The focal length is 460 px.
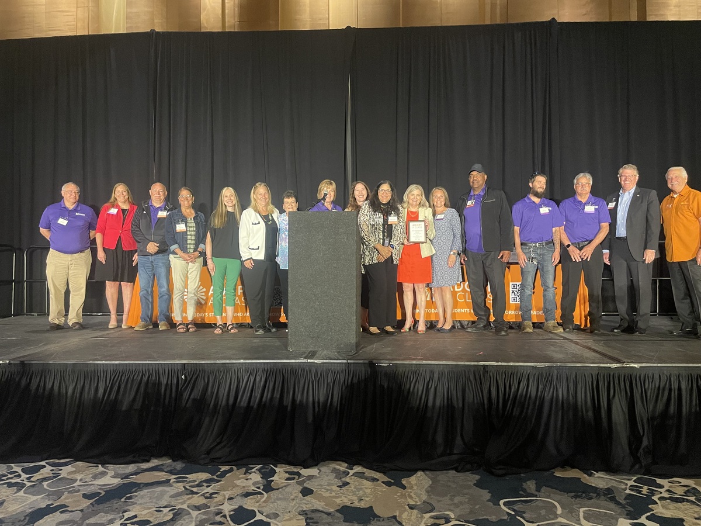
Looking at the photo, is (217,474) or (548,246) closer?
(217,474)

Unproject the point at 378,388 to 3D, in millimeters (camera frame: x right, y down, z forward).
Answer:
(160, 724, 2676)

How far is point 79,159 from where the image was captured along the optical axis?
577cm

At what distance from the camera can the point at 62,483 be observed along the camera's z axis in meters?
2.33

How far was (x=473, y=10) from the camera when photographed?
18.6 feet

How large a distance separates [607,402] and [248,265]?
2856 millimetres

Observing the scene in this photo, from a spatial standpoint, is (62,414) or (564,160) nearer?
(62,414)

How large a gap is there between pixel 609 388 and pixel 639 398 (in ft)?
0.54

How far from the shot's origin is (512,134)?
5.41 m

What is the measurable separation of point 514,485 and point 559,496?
8.2 inches

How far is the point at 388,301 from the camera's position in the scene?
13.1 feet

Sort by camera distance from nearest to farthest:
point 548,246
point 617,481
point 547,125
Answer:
point 617,481 → point 548,246 → point 547,125

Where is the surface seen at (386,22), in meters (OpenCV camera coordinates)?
(0.44, -2.98, 5.73)

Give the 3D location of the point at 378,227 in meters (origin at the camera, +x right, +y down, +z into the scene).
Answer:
(0.24, -0.31, 3.98)

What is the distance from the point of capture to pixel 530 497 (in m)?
2.19

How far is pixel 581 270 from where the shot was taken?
4090 millimetres

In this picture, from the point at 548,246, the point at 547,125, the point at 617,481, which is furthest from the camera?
the point at 547,125

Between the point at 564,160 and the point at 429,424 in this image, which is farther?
the point at 564,160

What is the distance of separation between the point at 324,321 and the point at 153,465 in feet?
4.05

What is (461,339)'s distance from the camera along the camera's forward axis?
3.57m

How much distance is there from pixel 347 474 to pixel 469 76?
4.68 metres

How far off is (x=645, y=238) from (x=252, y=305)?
3473 mm

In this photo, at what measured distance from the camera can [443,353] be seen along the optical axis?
9.73 ft
